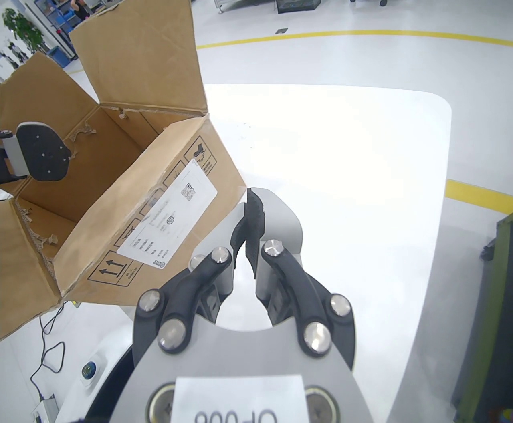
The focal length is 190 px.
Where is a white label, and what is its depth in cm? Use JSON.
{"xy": [152, 244], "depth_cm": 21.8}
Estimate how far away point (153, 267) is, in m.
0.23
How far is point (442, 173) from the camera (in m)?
0.26
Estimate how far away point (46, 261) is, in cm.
20.3
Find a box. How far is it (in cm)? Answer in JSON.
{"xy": [132, 144], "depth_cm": 40.7}
